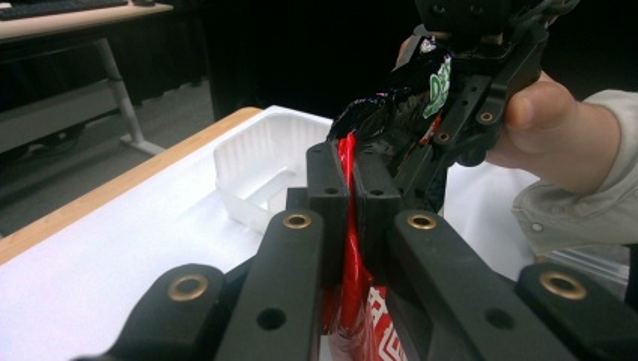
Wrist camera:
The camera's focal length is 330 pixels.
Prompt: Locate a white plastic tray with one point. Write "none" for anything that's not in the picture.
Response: (252, 170)

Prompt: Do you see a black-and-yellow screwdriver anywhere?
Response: No

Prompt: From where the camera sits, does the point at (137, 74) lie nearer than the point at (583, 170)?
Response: No

